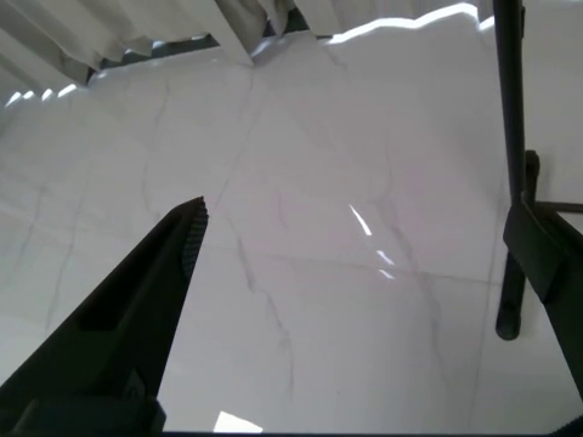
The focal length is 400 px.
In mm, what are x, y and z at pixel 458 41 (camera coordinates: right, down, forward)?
(482, -512, 1101)

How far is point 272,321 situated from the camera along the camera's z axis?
0.94 m

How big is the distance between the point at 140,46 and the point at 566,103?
1711mm

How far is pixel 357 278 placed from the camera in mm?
895

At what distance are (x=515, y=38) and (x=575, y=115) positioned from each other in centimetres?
61.9

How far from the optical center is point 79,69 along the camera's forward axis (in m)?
2.06

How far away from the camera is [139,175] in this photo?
1473 mm

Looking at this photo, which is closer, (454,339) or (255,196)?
(454,339)

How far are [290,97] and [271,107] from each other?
0.241 ft

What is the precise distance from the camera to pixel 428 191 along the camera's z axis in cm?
92.1

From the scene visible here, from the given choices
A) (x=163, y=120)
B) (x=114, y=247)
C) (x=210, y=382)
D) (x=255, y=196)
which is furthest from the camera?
(x=163, y=120)

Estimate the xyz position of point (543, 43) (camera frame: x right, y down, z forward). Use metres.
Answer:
(0.652, -0.456, 0.964)

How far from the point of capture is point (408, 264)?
2.806 ft

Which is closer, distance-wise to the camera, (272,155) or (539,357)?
(539,357)

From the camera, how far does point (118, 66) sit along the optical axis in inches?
79.04

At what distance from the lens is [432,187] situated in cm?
91.9

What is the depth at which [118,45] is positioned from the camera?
73.43 inches

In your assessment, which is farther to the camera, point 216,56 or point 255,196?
point 216,56

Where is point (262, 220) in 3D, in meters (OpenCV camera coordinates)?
(-0.077, 0.006, 1.106)

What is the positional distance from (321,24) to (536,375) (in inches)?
47.24

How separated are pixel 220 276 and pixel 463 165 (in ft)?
2.23

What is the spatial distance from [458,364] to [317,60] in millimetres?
1057

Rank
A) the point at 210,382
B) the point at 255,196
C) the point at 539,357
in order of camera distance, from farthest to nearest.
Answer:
1. the point at 255,196
2. the point at 210,382
3. the point at 539,357
